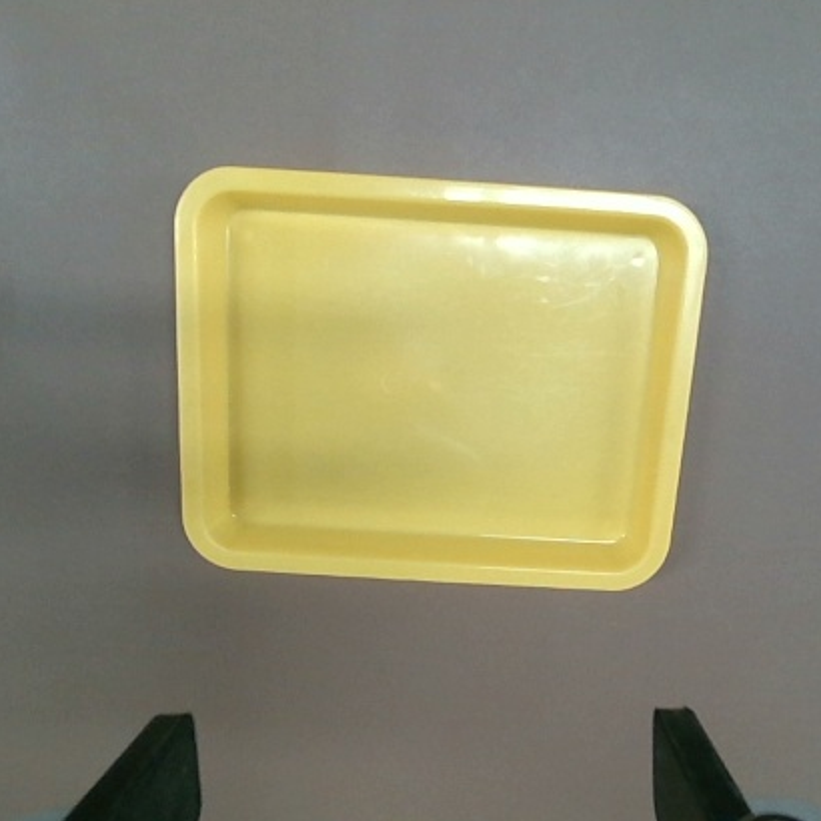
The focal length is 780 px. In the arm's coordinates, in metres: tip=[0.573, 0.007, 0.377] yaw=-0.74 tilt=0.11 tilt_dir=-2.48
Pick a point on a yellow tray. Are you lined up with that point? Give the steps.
Yellow tray: pixel (435, 373)
Going straight down, the gripper lands at: (465, 403)
Error right in the image ~ -0.020 m
Error up in the image ~ 0.021 m
Image right, in the arm's axes = (cos(yaw), sin(yaw)) = (cos(-0.74), sin(-0.74)) = (0.738, -0.674)
Image up, in the arm's axes = (-sin(yaw), cos(yaw)) = (0.674, 0.738)
Move = error right * image right + error up * image up = -0.020 * (0.738, -0.674) + 0.021 * (0.674, 0.738) = (-0.001, 0.029) m
Target = tip + move = (0.573, 0.007) + (-0.001, 0.029) = (0.572, 0.036) m
Length of the move = sqrt((-0.001)**2 + 0.029**2) = 0.029 m
Lined up (within 0.02 m)? 0.029 >= 0.02, so no
